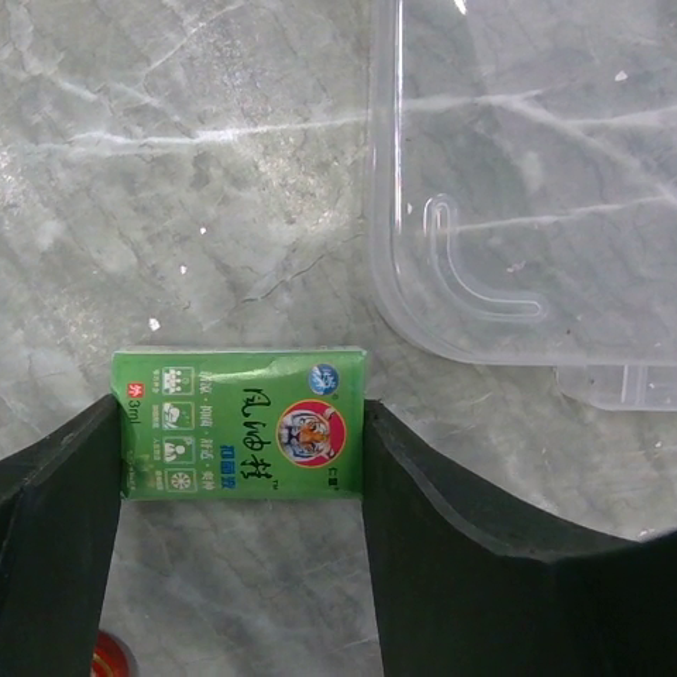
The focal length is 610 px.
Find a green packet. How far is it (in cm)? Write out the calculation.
Location: (244, 416)
Opposite edges: (238, 351), (238, 497)
Apparent size = 497 − 351 = 146 px
True size ≈ 3.2 cm
Distance = focal length × true size ÷ apparent size = 610 × 3.2 ÷ 146 = 13.4 cm
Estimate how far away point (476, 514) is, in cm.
7.9
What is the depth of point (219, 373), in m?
0.13
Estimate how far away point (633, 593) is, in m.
0.04
